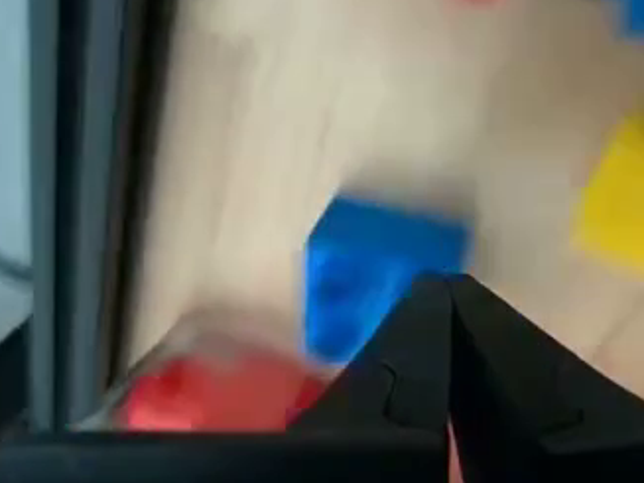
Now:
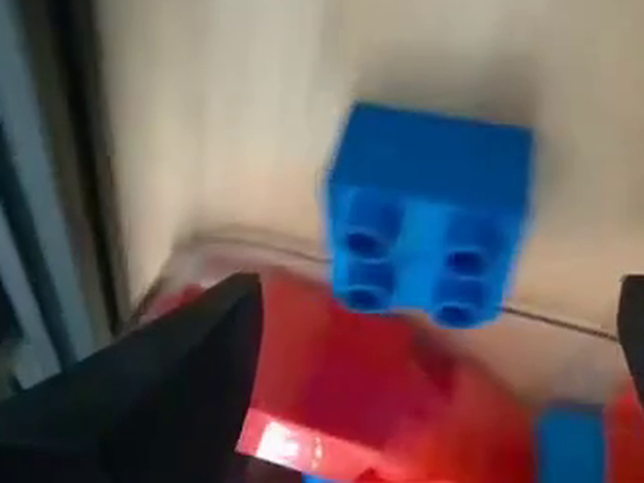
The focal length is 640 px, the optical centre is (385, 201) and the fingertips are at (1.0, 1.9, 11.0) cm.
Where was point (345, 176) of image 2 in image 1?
[318, 241]
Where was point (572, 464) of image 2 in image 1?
out of view
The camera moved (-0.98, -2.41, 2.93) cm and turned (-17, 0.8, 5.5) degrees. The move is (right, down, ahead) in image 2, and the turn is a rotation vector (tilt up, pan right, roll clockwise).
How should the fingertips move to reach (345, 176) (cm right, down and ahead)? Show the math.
Match in image 1: (318, 241)
Lens distortion: small
Without the rotation = (318, 241) rotated by (17, -0.8, -5.5) degrees = (302, 55)
Disparity in y = 55 - 176 = -121 px
Pixels from centre = 55 - 201 = -146 px
Depth = (focal length · move down - pixels from centre · move ahead) / disparity = (640 · (-2.41) - (-146) · 2.93) / (-121) = (-1542.4 - (-427.78)) / (-121) = -1114.62 / (-121) = 9.2 cm
Right of the camera = (x - centre x) · depth / focal length = (345 - 385) · 9.2 / 640 = -0.6 cm
Down from the camera = (y - centre y) · depth / focal length = (176 - 201) · 9.2 / 640 = -0.4 cm
From the fingertips = (right, down, depth) - fingertips = (-0.6, -0.4, 9.2) - (1.0, 1.9, 11.0) = (-1.6, -2.3, -1.8) cm
Between the fingers? no
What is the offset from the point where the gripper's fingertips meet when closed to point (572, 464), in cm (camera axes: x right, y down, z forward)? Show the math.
Match in image 1: out of view, so can't triangulate
Depth by eye ≈ 16.4 cm
Right of the camera = (x - centre x) · depth / focal length = (572 - 385) · 16.4 / 640 = 4.8 cm
Down from the camera = (y - centre y) · depth / focal length = (464 - 201) · 16.4 / 640 = 6.7 cm
From the fingertips = (right, down, depth) - fingertips = (4.8, 6.7, 16.4) - (1.0, 1.9, 11.0) = (3.8, 4.8, 5.4) cm
Between the fingers? no
